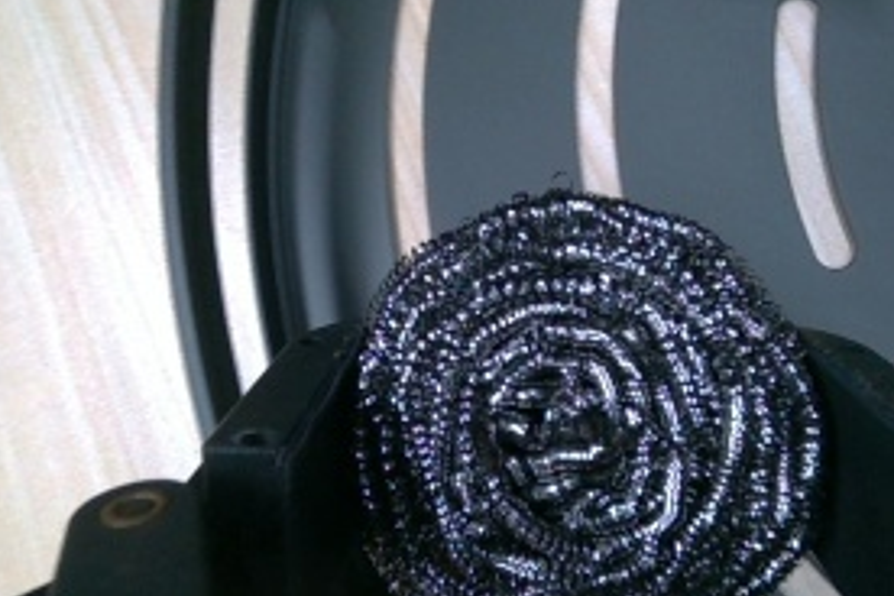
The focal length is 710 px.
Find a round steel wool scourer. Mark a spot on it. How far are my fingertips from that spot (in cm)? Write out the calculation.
Where the fingertips would meet: at (556, 358), depth ~ 11.2 cm
Round steel wool scourer: at (591, 422), depth ~ 7.9 cm
Ahead = object depth - fingertip depth = 7.9 - 11.2 = -3.3 cm
Right of the fingertips ~ 0.1 cm
Down from the fingertips ~ 0.5 cm
Total distance = sqrt(ahead**2 + right**2 + down**2) = sqrt((-3.3)**2 + 0.1**2 + 0.5**2) = 3.3 cm
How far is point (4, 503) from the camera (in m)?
0.15
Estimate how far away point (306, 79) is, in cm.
15.5
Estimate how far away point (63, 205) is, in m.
0.16
